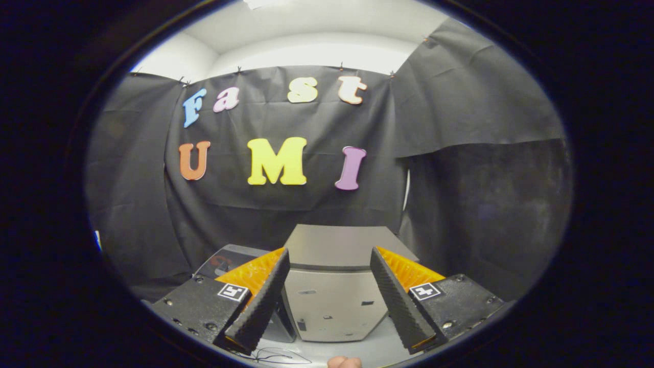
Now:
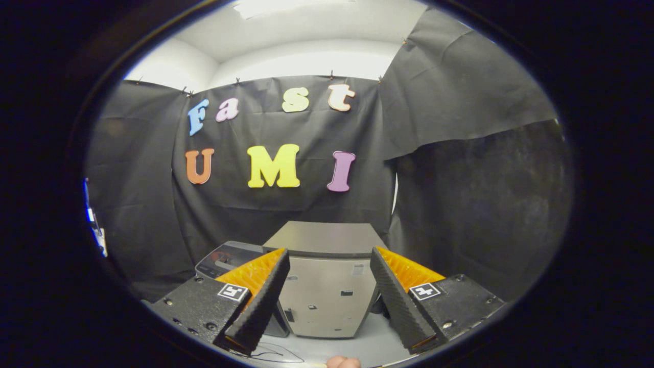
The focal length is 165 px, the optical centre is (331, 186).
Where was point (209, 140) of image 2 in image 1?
[205, 132]
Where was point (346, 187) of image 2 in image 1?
[355, 185]
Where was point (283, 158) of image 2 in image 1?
[288, 152]
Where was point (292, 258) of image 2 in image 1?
[311, 272]
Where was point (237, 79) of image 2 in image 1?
[238, 68]
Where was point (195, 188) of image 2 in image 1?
[190, 184]
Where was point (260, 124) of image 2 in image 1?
[263, 115]
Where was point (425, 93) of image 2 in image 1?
[451, 92]
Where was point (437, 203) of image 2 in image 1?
[456, 206]
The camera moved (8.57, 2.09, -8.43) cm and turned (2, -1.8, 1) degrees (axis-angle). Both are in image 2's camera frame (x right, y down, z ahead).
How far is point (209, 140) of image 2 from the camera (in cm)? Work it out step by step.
Same point in image 1: (205, 132)
Lens distortion: too large to triangulate
Depth ~ 100.6 cm
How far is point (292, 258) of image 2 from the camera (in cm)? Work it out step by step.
Same point in image 1: (311, 272)
Lens distortion: too large to triangulate
Depth ~ 46.1 cm
